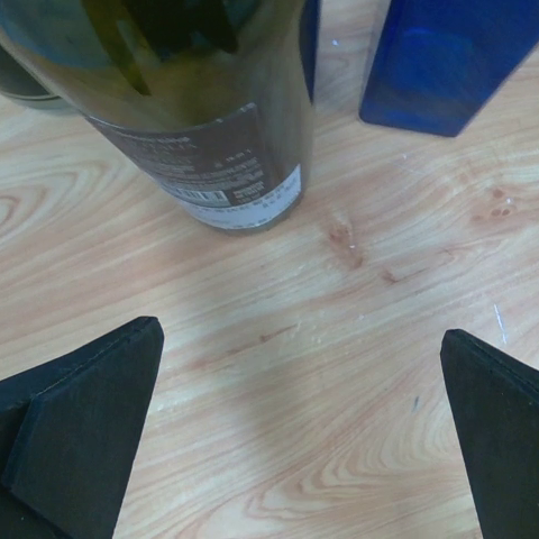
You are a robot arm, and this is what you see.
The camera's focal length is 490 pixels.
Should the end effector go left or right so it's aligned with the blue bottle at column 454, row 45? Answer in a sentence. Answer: Compared with the jaws, the blue bottle at column 454, row 45 is off to the right.
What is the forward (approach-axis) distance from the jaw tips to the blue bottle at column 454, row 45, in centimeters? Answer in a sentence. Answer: The remaining forward travel before the fingers are even with the blue bottle at column 454, row 45 is 10.8 centimeters.
